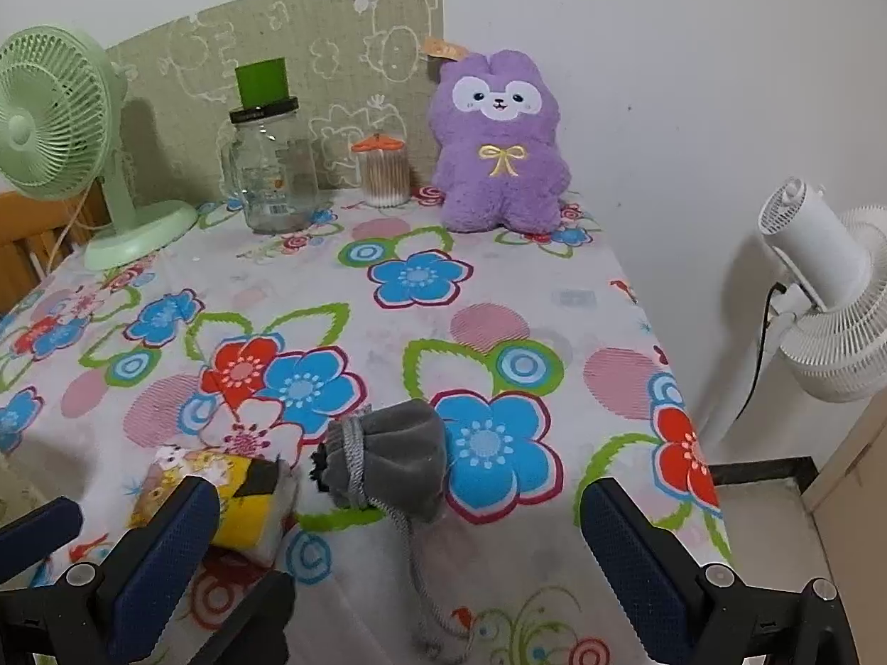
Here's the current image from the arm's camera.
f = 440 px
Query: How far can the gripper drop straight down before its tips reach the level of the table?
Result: Approx. 67 mm.
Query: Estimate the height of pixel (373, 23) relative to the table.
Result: Approx. 216 mm.
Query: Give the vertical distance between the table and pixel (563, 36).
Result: Approx. 199 mm.
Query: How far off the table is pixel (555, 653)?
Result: Approx. 0 mm.
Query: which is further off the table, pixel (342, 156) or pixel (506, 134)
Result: Pixel (506, 134).
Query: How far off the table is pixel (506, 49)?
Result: Approx. 176 mm.
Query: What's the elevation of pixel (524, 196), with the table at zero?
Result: Approx. 39 mm.
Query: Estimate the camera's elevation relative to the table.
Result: Approx. 179 mm.
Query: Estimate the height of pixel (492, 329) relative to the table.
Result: Approx. 0 mm.
